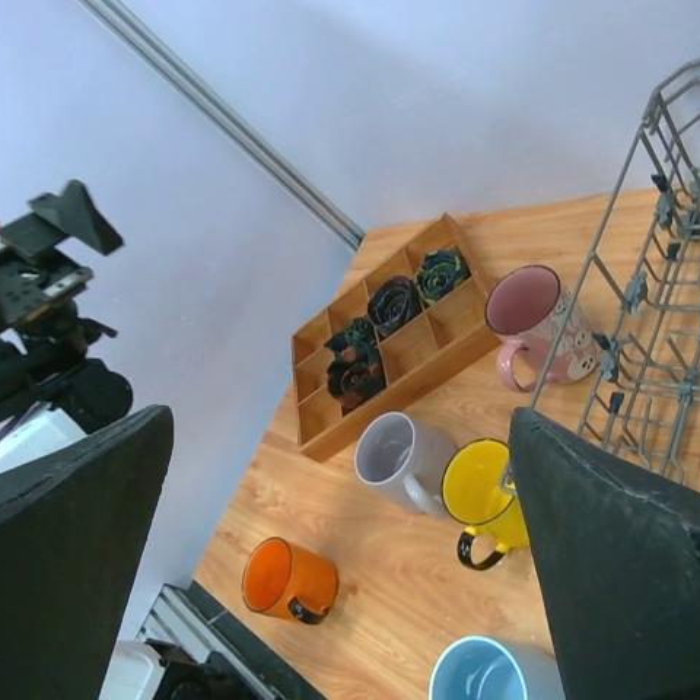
Input: Should the pink cup at (528, 305) go down or up in the frame in order to reach the handle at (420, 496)?
Output: down
Input: Which way across the photo must the handle be dragged so that it reaches the orange mug? Answer right or left.
Output: left
Input: Moving the handle horizontally to reach the pink cup at (528, 305): right or left?
Output: right
